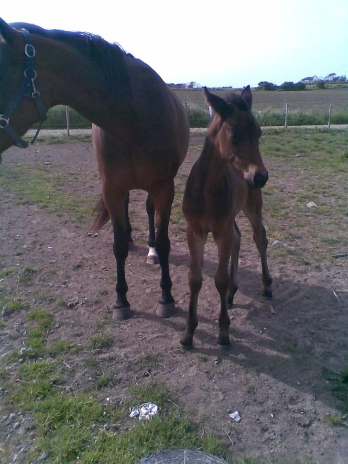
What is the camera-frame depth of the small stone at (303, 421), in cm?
240.8
